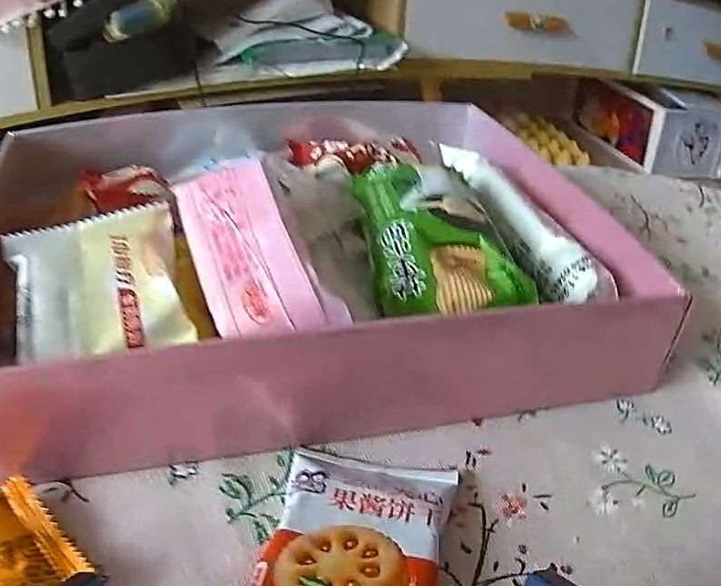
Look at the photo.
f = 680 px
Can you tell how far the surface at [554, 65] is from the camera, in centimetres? 113.0
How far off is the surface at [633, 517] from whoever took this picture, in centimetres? 19.4
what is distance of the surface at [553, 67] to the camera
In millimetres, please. 1133
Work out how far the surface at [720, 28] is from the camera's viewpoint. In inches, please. 46.7
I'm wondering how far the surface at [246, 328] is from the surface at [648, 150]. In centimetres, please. 129.2
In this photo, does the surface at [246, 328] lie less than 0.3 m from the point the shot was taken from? Yep
